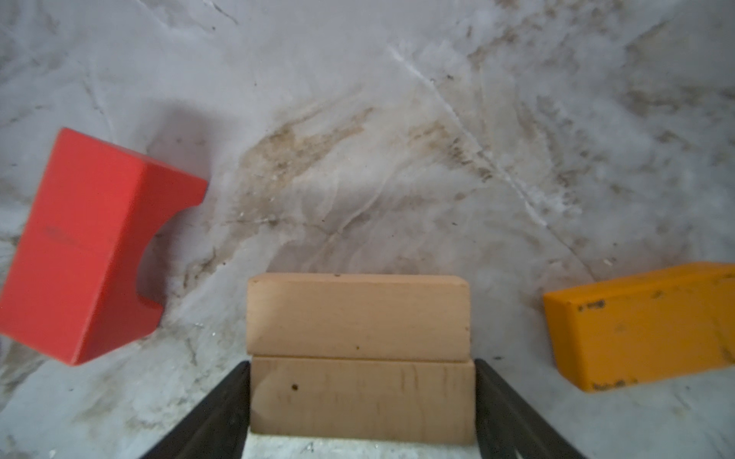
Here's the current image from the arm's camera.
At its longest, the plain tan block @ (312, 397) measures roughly 7.4 cm.
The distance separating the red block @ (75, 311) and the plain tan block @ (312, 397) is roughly 7.4 cm.
